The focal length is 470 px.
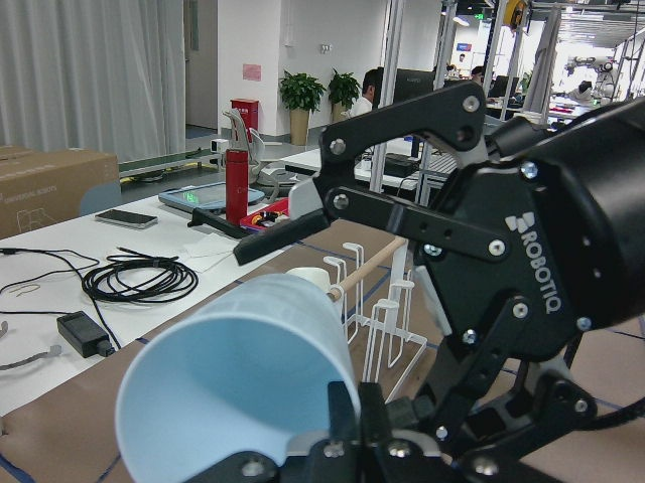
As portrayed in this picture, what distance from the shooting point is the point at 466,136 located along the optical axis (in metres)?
0.17

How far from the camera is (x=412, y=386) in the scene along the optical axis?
0.66m

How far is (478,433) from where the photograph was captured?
20.0 centimetres

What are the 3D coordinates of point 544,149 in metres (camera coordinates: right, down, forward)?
(0.079, -0.034, 0.169)

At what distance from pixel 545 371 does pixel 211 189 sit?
1.50 m

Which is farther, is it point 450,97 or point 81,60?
point 81,60

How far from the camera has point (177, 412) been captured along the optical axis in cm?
16.9

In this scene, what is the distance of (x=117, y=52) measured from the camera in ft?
12.69

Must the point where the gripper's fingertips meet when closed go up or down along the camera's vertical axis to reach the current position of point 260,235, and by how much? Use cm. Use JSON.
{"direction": "up", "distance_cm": 6.0}

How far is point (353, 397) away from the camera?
140 mm

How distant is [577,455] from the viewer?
564mm

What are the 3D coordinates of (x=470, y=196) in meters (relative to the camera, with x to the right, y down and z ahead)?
(0.053, -0.017, 0.169)

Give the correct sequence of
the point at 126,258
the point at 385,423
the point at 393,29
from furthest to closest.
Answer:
1. the point at 393,29
2. the point at 126,258
3. the point at 385,423

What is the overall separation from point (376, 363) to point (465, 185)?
22.21 inches

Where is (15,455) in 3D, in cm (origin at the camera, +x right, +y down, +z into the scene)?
(-32.9, 22.6, 49.4)

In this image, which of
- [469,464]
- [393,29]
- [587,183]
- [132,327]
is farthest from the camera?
[393,29]

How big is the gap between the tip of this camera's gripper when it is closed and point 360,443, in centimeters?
3.8

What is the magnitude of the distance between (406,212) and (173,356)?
9.9cm

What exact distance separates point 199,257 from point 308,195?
1.05m

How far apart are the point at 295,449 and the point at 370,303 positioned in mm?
756

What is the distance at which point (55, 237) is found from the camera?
120.4 cm

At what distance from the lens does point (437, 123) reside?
16.5 cm

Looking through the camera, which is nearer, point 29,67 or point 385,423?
point 385,423

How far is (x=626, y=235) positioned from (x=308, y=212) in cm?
10.6

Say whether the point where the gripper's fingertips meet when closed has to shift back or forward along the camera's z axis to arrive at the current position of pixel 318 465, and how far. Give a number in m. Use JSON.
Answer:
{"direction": "back", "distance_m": 0.053}

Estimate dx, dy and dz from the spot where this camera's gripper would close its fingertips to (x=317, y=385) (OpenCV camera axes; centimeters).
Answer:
(-1.5, 0.5, 4.3)
